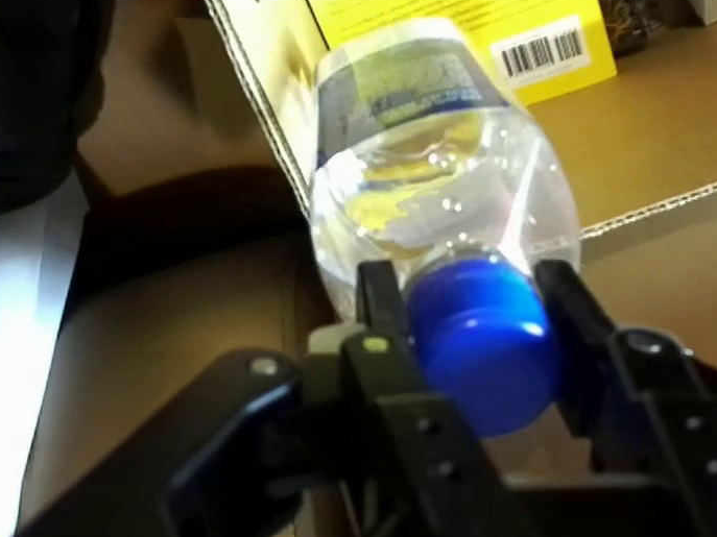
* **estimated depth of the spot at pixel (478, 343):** 0.148 meters
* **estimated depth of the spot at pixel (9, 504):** 0.259 meters
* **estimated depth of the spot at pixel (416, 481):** 0.089 meters
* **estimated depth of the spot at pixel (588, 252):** 0.292 meters
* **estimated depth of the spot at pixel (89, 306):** 0.412 meters
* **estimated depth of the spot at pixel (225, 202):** 0.541 meters
